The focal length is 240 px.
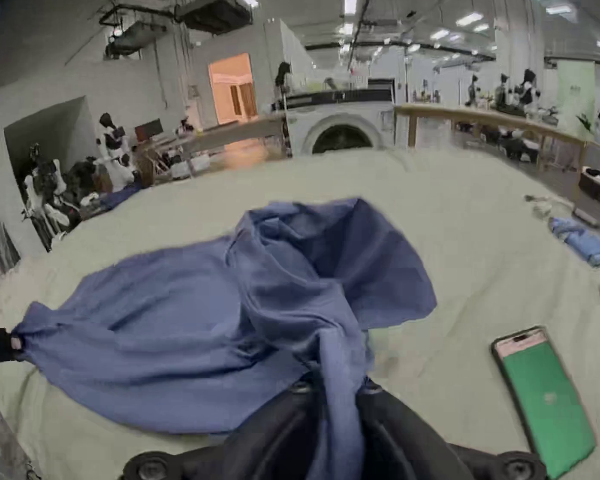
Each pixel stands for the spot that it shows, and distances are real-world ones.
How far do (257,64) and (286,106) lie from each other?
5320mm

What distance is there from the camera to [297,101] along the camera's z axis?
1.22 metres

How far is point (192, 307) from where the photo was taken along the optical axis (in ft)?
0.78

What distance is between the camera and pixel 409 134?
1246mm

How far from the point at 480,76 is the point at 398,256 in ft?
23.23

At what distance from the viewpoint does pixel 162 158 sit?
3778 mm

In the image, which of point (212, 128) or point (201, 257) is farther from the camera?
point (212, 128)

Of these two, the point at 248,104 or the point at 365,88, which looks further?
the point at 248,104

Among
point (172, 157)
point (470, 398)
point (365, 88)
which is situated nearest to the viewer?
point (470, 398)

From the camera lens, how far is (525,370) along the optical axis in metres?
0.14

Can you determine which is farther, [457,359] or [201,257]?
[201,257]

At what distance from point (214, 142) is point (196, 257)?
1.35m

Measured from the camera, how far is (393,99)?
1138 mm

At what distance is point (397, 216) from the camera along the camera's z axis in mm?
425

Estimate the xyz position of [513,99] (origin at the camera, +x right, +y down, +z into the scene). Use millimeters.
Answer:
(3377, -2529, 2553)

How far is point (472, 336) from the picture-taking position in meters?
0.20

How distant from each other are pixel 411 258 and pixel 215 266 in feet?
0.93

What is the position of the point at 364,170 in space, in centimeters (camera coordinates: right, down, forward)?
(18.5, -21.0, 68.9)

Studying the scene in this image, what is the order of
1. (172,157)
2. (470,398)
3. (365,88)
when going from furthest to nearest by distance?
(172,157)
(365,88)
(470,398)

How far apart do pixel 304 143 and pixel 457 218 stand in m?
1.12

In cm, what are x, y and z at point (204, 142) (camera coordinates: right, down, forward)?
(-64.3, -65.0, 148.8)

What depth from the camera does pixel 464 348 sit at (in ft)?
0.62

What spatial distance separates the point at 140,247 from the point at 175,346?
43.8 cm
